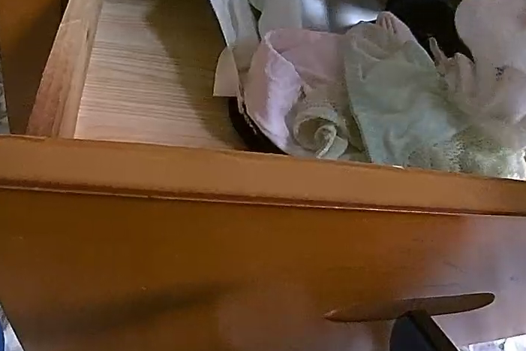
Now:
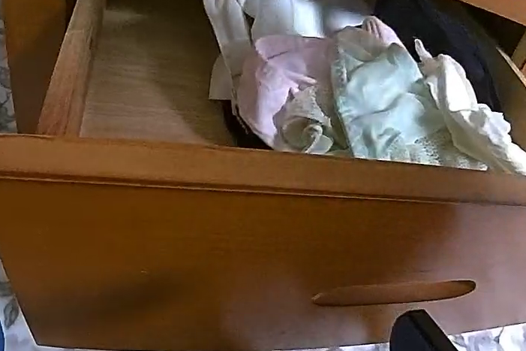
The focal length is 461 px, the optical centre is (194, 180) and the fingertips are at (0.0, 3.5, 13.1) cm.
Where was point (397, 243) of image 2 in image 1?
[410, 255]
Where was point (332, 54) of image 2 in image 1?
[345, 50]
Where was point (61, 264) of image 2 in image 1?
[54, 276]
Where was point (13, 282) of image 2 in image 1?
out of view
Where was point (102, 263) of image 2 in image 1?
[99, 276]
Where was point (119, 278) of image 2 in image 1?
[118, 291]
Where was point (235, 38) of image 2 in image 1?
[241, 32]
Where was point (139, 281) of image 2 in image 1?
[140, 295]
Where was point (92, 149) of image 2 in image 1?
[82, 153]
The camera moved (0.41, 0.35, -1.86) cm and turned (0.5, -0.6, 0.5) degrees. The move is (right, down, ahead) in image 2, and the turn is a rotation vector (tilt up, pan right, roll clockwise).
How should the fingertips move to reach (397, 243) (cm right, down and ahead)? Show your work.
Same point in image 1: (410, 255)
Lens distortion: too large to triangulate
Depth by eye ≈ 17.0 cm
Right of the camera ≈ 8.1 cm
Down from the camera ≈ 2.5 cm
From the fingertips = (right, down, depth) - fingertips = (8.1, 2.5, 17.0) - (0.0, 3.5, 13.1) = (8.1, -1.0, 3.9) cm
Between the fingers? no
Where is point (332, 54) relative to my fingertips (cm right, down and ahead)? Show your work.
Same point in image 1: (345, 50)
Lens distortion: too large to triangulate
Depth by eye ≈ 27.0 cm
Right of the camera ≈ 8.6 cm
Down from the camera ≈ -7.8 cm
From the fingertips = (right, down, depth) - fingertips = (8.6, -7.8, 27.0) - (0.0, 3.5, 13.1) = (8.6, -11.3, 13.9) cm
Between the fingers? no
